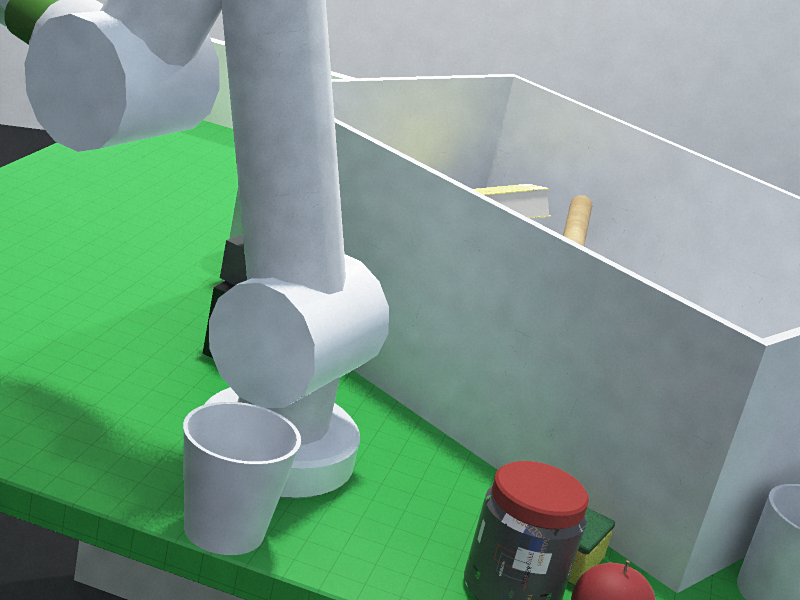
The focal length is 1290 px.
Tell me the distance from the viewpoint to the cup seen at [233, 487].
90.0 centimeters
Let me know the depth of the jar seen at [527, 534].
90.4 centimeters
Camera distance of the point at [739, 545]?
106.3 centimeters
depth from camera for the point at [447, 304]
114.5 centimeters
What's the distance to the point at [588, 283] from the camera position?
103.1 centimeters
